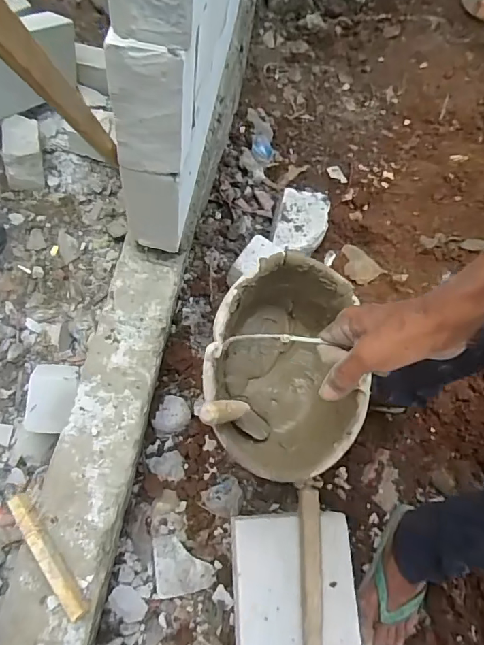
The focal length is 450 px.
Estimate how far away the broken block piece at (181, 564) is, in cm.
83.0
